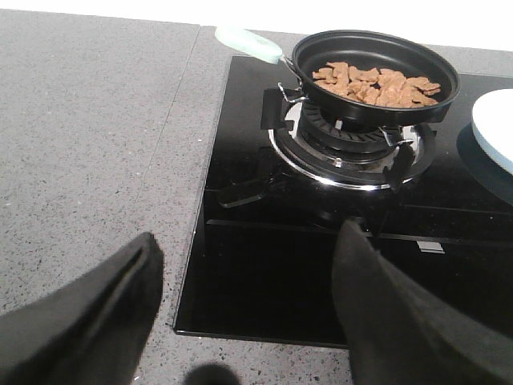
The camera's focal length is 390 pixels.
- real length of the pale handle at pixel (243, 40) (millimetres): 64
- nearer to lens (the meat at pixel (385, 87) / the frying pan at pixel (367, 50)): meat
